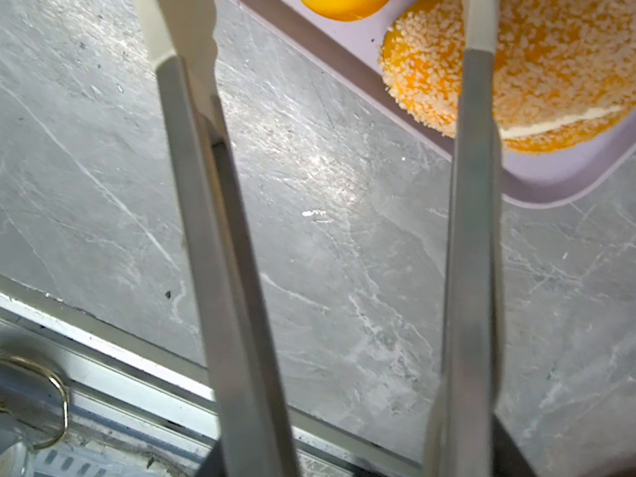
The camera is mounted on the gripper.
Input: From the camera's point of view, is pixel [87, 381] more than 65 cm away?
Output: No
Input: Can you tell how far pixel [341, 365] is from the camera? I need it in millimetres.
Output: Around 302 mm.
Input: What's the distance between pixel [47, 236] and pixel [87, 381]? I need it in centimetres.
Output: Just about 10.0 cm.
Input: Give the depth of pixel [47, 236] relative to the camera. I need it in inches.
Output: Close to 10.2 in.
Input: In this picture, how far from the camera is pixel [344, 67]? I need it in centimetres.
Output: I'd estimate 19.0 cm.
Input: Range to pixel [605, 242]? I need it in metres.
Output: Looks like 0.241 m.
